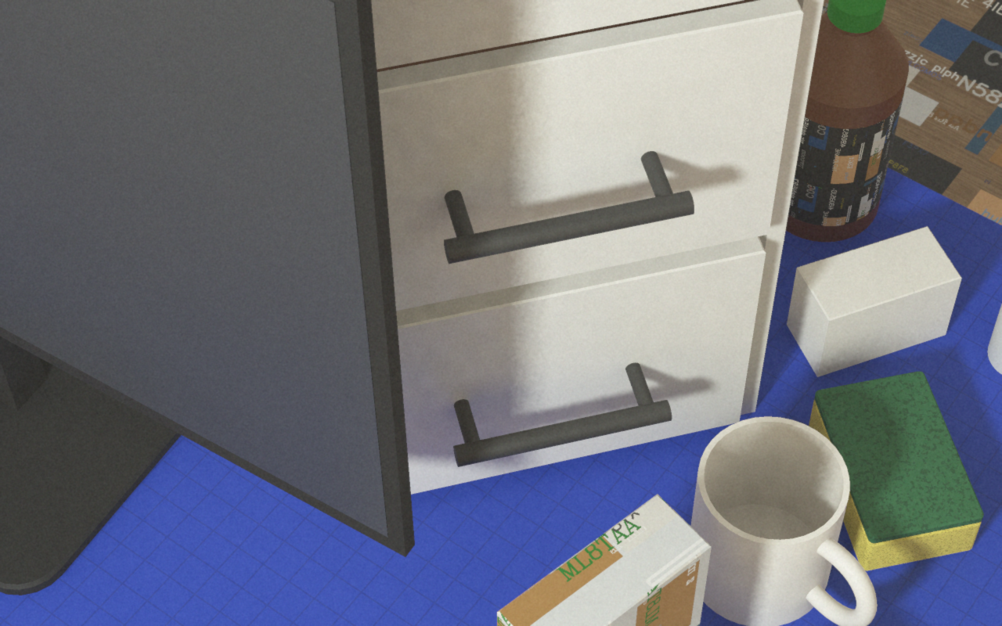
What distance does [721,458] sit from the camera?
1.03 m

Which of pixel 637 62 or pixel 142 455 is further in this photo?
pixel 142 455

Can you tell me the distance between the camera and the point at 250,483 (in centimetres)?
109.6

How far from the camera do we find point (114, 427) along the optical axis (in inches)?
43.58

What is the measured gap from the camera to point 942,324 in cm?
114.2

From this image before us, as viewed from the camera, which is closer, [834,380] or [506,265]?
[506,265]

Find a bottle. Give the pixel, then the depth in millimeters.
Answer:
(848,123), 1111 millimeters

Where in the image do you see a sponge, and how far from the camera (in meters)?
(898, 471), 1.057 meters

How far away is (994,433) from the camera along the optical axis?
1113 mm

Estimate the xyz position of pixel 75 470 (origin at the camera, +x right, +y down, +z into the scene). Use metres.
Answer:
(-0.229, 0.085, 1.090)

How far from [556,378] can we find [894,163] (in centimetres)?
124.8

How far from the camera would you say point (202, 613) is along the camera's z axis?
1049 millimetres

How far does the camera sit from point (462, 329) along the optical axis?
3.191ft

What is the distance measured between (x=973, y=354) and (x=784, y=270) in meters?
0.12

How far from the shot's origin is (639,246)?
95.6 centimetres

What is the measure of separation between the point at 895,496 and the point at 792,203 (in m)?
0.21

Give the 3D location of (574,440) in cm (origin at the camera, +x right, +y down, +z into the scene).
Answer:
(3.6, 6.3, 100.9)

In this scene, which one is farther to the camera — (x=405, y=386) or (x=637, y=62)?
(x=405, y=386)

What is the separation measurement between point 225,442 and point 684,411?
0.26 metres
